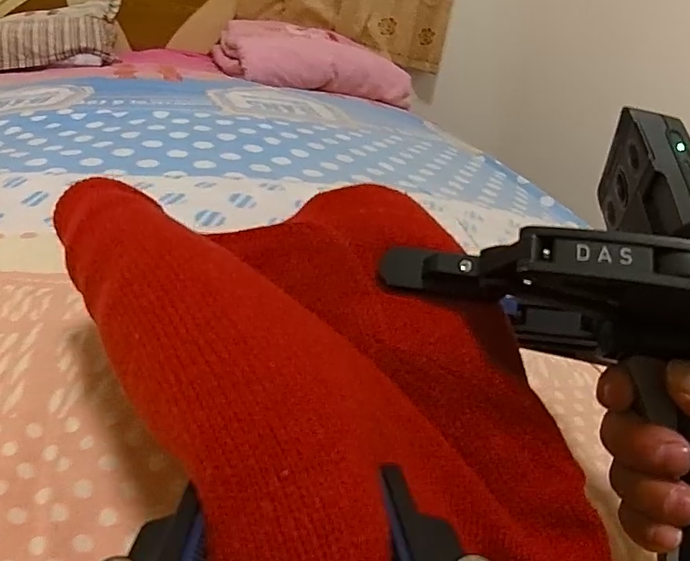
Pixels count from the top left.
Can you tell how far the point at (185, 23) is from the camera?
It's roughly 58.5 in from the lens.
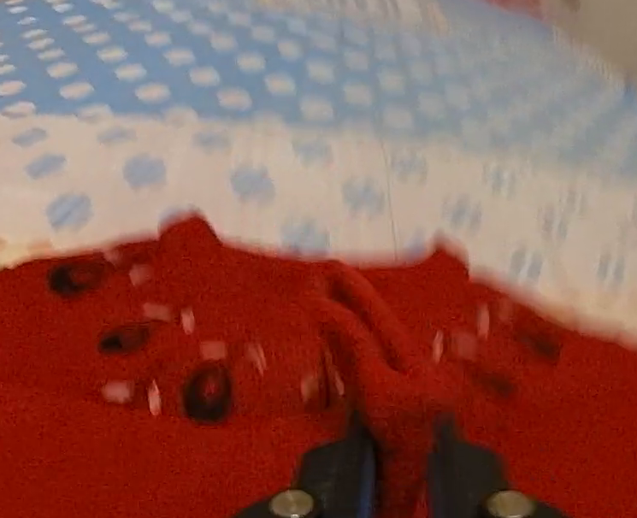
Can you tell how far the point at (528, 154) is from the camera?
It's roughly 16.3 in from the lens.
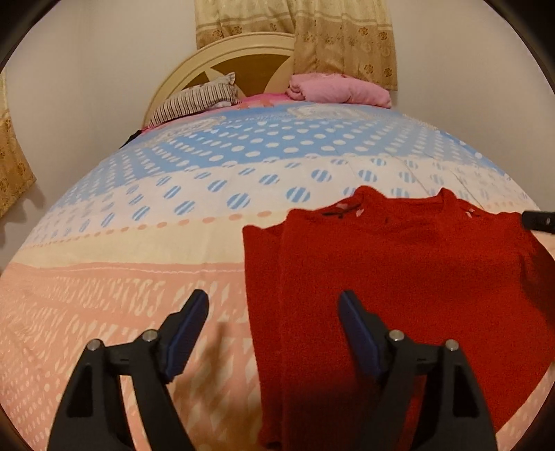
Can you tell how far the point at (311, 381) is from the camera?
It's roughly 3.4 in from the lens.
